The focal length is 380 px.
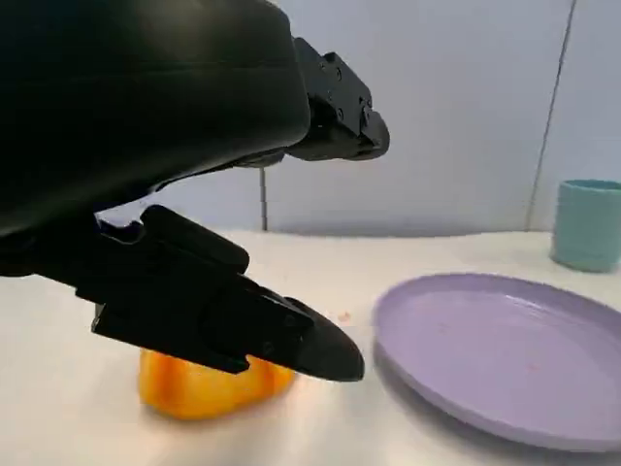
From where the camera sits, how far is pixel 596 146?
1.667ft

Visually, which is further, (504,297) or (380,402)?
(504,297)

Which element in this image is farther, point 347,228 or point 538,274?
point 347,228

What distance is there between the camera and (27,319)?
0.330 meters

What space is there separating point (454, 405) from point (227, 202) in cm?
41.4

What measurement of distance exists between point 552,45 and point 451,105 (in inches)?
5.31

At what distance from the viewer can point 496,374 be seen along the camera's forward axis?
0.855 ft

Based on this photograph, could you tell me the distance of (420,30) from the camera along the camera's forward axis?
1.512ft

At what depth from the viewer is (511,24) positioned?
1.494 feet

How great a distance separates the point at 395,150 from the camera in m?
0.516

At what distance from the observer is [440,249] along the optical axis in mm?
476

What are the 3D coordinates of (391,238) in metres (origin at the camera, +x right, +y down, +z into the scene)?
(0.101, 0.005, 0.510)

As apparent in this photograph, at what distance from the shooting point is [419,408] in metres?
0.238

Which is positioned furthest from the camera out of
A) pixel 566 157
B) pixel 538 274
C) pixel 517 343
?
pixel 566 157

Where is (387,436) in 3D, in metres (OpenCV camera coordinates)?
(0.041, 0.116, 0.216)

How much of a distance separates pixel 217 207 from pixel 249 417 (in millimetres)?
366

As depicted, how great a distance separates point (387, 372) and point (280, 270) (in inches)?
7.29

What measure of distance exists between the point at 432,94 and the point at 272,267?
300 mm

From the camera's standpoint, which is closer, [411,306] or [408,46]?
[411,306]

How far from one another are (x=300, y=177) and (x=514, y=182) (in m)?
0.299

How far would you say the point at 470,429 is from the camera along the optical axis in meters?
0.221

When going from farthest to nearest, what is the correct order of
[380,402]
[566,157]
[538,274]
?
[566,157], [538,274], [380,402]

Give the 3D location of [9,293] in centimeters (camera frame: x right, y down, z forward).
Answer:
(-30.5, 5.9, 37.6)
